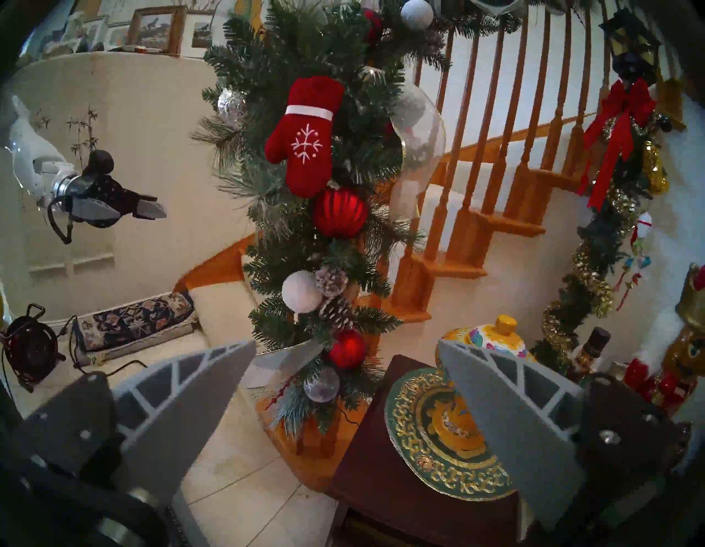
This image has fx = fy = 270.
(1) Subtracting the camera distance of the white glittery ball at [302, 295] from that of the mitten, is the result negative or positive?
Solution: negative
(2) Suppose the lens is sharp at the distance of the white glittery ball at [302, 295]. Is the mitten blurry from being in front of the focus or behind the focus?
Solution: in front of the focus
